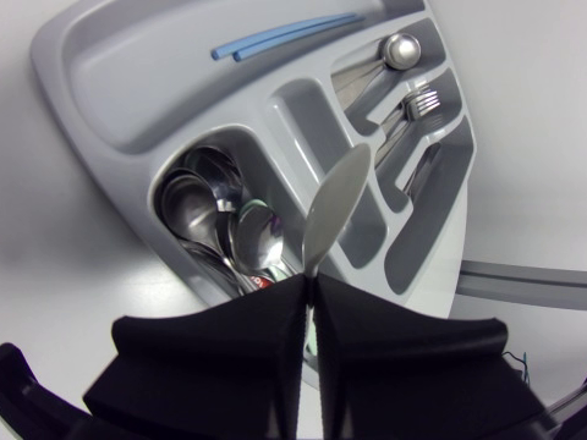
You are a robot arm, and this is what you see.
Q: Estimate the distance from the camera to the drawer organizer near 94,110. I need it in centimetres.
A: 11
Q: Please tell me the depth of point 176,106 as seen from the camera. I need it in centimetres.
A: 13
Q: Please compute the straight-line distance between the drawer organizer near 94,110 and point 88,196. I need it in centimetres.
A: 4
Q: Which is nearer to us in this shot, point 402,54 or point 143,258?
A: point 143,258
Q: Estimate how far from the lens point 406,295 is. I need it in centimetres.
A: 22
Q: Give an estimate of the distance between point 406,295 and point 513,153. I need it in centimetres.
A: 49
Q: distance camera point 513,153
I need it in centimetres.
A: 45
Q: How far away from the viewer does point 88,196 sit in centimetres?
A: 11
